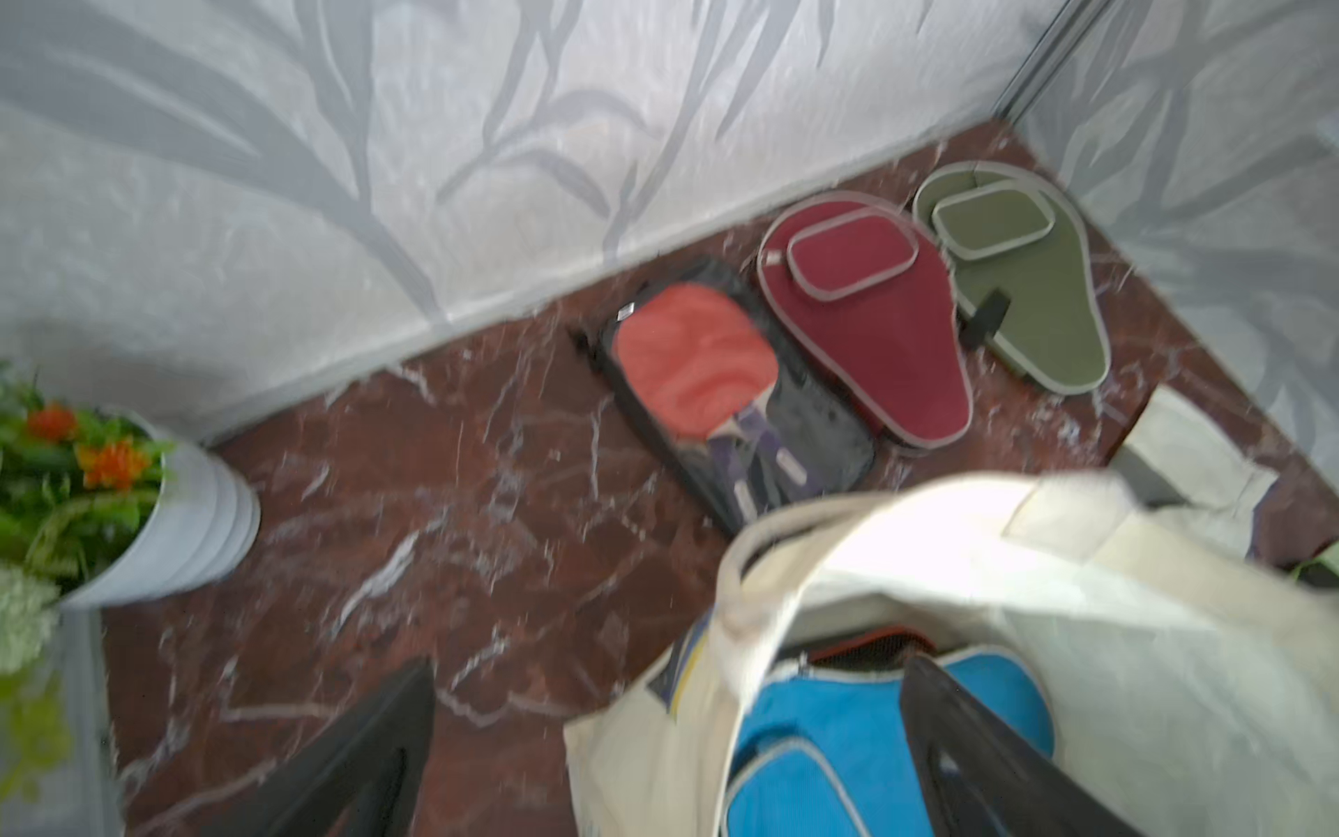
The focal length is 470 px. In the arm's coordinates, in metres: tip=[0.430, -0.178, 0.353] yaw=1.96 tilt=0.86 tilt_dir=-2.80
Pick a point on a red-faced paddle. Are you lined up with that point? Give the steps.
Red-faced paddle: pixel (691, 358)
Going straight down, the gripper lands at: (648, 635)
Offset right in the picture ≈ 0.040 m
Offset up in the picture ≈ 0.241 m
Picture right, in the arm's axes = (cos(yaw), sin(yaw)) = (cos(1.96), sin(1.96)) = (-0.379, 0.925)
Picture up, in the arm's axes = (-sin(yaw), cos(yaw)) = (-0.925, -0.379)
Move = offset right * picture right + offset up * picture up = 0.040 * (-0.379, 0.925) + 0.241 * (-0.925, -0.379) = (-0.238, -0.054) m
Goal = tip + move = (0.430, -0.178) + (-0.238, -0.054) = (0.192, -0.232) m
Length of the move = sqrt((-0.238)^2 + (-0.054)^2) = 0.244 m
Lined up (within 0.02 m)? 0.244 >= 0.02, so no
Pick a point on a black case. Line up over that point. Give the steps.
Black case: pixel (819, 434)
Going straight down, the gripper lands at: (648, 635)
Offset right in the picture ≈ 0.162 m
Offset up in the picture ≈ 0.165 m
Picture right, in the arm's axes = (cos(yaw), sin(yaw)) = (cos(1.96), sin(1.96)) = (-0.379, 0.925)
Picture up, in the arm's axes = (-sin(yaw), cos(yaw)) = (-0.925, -0.379)
Move = offset right * picture right + offset up * picture up = 0.162 * (-0.379, 0.925) + 0.165 * (-0.925, -0.379) = (-0.214, 0.087) m
Goal = tip + move = (0.430, -0.178) + (-0.214, 0.087) = (0.216, -0.091) m
Length of the move = sqrt((-0.214)^2 + 0.087^2) = 0.231 m
Already lined up (within 0.02 m)? 0.231 >= 0.02, so no
